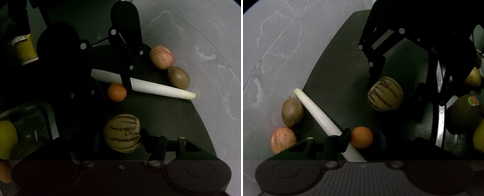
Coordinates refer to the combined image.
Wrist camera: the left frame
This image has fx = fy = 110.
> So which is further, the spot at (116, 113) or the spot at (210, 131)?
The spot at (210, 131) is the more distant one.
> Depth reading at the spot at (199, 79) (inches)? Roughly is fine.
The spot at (199, 79) sits about 9 in away.
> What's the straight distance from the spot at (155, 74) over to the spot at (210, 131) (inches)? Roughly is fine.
Around 9 in.
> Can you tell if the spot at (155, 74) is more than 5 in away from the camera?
Yes
